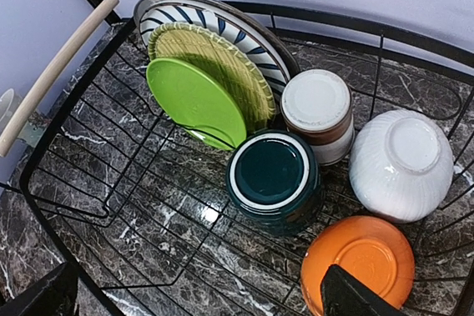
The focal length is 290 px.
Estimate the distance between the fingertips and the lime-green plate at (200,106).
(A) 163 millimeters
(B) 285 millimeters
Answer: B
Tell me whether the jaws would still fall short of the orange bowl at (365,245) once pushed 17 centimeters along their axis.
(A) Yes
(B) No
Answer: B
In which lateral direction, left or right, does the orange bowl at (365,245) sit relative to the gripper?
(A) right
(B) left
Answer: A
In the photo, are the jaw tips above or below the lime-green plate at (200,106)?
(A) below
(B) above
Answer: A
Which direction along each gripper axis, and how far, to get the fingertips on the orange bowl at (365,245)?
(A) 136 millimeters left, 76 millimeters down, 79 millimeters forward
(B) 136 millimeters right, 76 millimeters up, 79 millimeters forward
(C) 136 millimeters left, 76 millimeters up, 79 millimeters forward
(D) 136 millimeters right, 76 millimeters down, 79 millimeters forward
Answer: D
